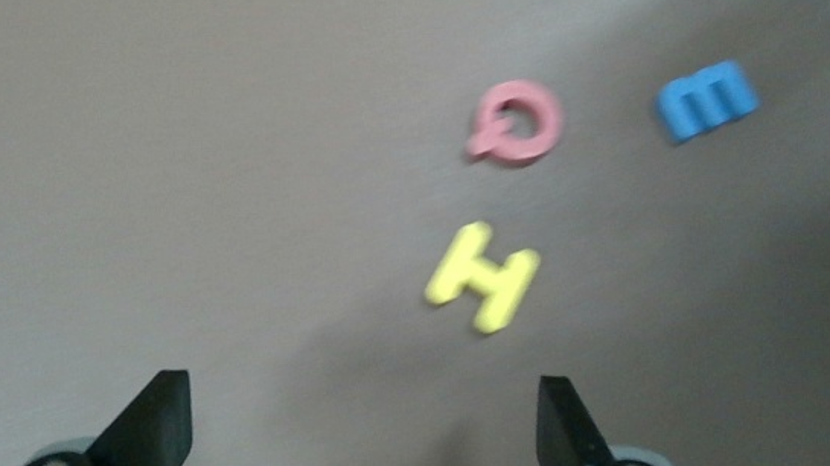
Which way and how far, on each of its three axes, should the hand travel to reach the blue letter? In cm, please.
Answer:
13 cm right, 9 cm up, 8 cm forward.
